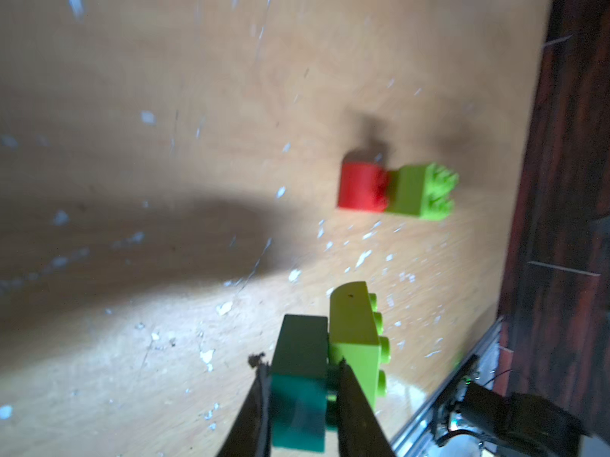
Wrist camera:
Question: Distance from camera to the point at (166, 194) minus distance to the dark green brick at (298, 403): what is it? No need to be exact.
Answer: 3 cm

Question: Tell me the distance from the camera to the point at (470, 261).
[1] 43 cm
[2] 181 cm
[3] 89 cm
Answer: 1

Question: Give me the depth of the point at (516, 100).
[1] 48 cm
[2] 102 cm
[3] 70 cm
[4] 33 cm
Answer: 1

